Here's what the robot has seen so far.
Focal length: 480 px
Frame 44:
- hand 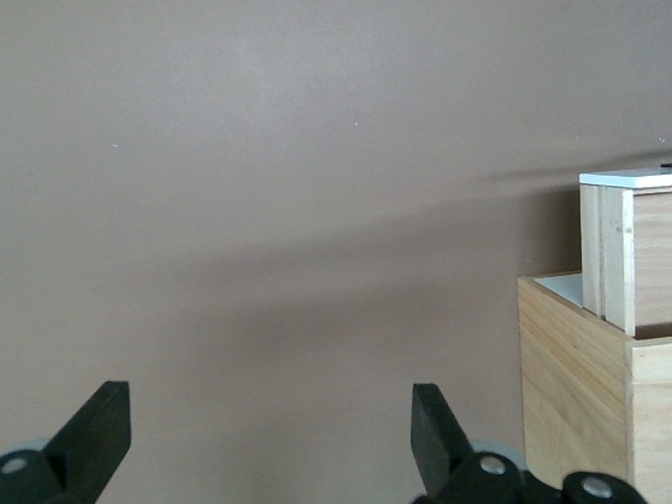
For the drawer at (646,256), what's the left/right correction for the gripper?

right by 327 mm

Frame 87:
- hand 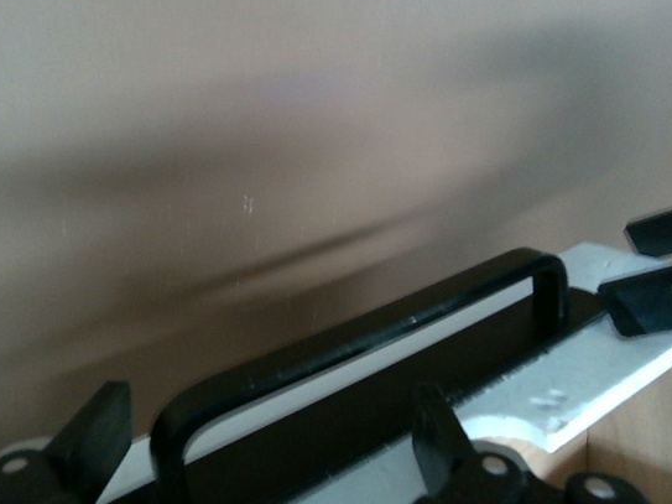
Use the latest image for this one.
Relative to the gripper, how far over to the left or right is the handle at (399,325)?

right by 46 mm

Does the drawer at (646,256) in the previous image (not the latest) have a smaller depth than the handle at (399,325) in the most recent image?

no

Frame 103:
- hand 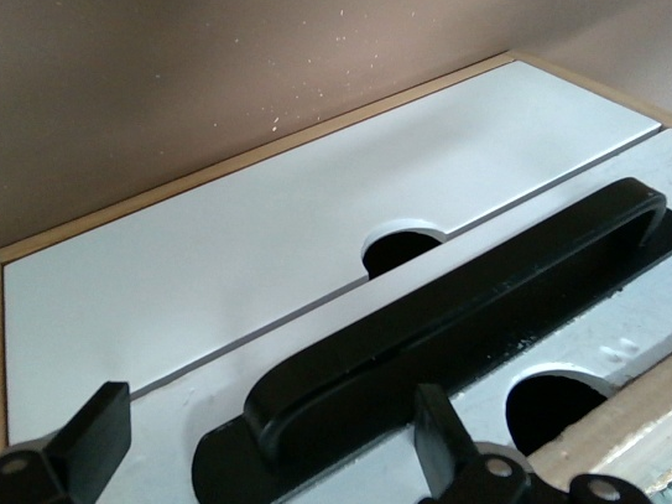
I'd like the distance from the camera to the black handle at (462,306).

around 165 mm

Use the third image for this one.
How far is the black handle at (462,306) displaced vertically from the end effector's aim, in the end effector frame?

up by 29 mm

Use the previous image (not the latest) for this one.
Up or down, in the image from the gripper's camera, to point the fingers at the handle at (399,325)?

up

